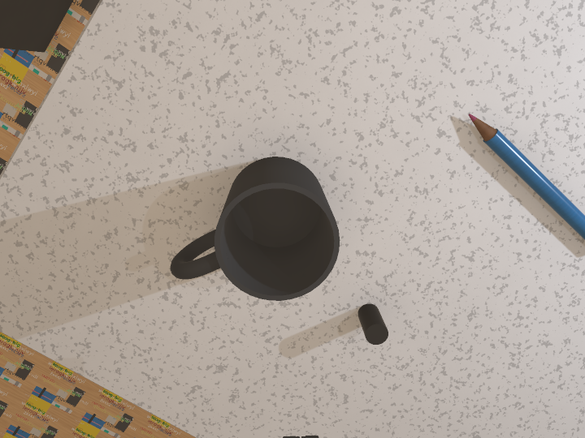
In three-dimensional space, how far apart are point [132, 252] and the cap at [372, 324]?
around 0.174 m
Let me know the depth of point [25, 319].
around 0.351 m
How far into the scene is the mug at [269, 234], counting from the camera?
around 0.335 m
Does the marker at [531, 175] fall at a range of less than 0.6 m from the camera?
yes
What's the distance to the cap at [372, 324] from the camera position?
around 0.328 m
